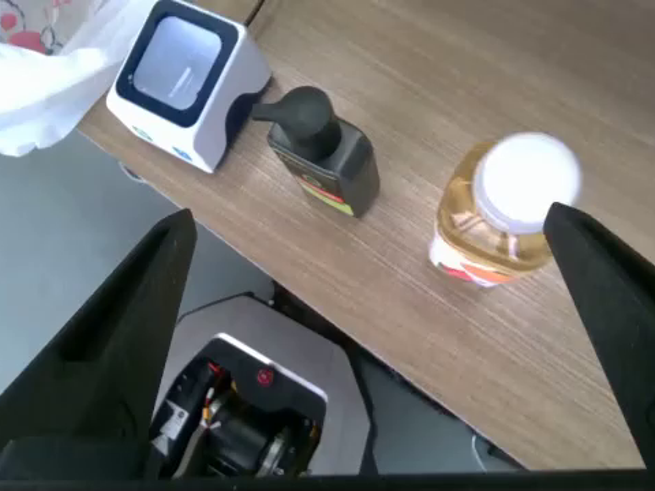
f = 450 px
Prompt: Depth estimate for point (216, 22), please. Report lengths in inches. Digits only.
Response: 13.8

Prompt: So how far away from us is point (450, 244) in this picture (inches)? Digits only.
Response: 9.2

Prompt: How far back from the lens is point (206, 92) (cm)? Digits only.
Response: 34.8

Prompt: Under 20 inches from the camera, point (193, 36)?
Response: yes

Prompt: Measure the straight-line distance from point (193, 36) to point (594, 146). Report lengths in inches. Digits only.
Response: 13.2

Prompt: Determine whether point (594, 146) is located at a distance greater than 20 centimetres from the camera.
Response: yes

